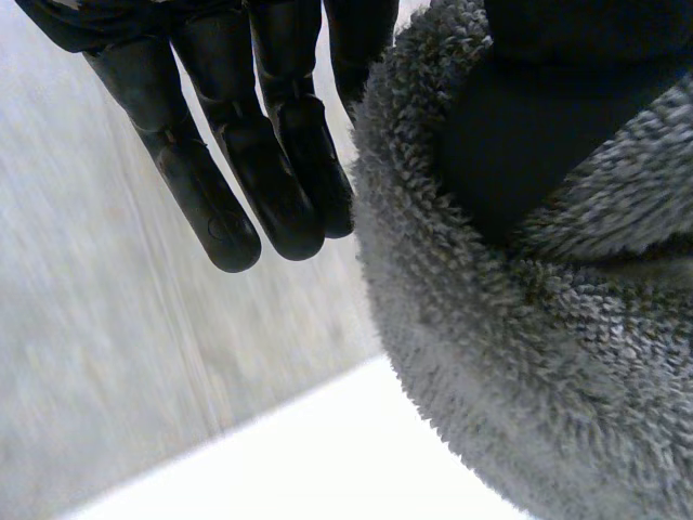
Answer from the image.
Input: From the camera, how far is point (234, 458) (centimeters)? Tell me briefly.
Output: The camera is separated from point (234, 458) by 56.8 centimeters.
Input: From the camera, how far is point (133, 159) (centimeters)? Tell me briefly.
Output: The camera is separated from point (133, 159) by 54.4 centimeters.
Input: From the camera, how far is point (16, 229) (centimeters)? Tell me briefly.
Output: The camera is separated from point (16, 229) by 47.5 centimeters.
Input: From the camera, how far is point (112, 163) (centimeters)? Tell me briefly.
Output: The camera is separated from point (112, 163) by 53.1 centimeters.
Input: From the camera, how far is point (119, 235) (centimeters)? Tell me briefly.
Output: The camera is separated from point (119, 235) by 52.7 centimeters.
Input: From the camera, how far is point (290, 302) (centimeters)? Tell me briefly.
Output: The camera is separated from point (290, 302) by 63.4 centimeters.
